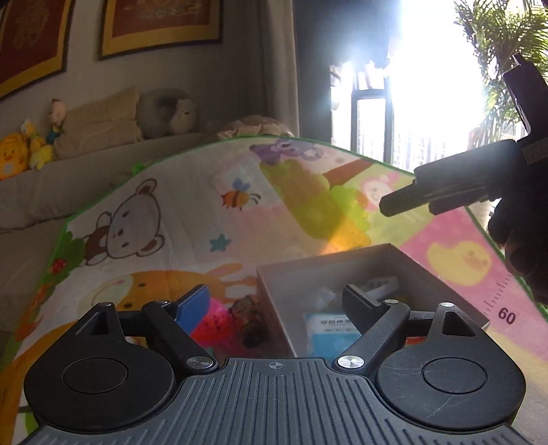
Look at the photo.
Looking at this photo, what's the depth of the blue tissue pack? Give it in centimeters. No need to be exact. Reply in plain English. Answer "NOT_FOUND" if you can't see it. Measured from the camera, the blue tissue pack is 23 cm away.
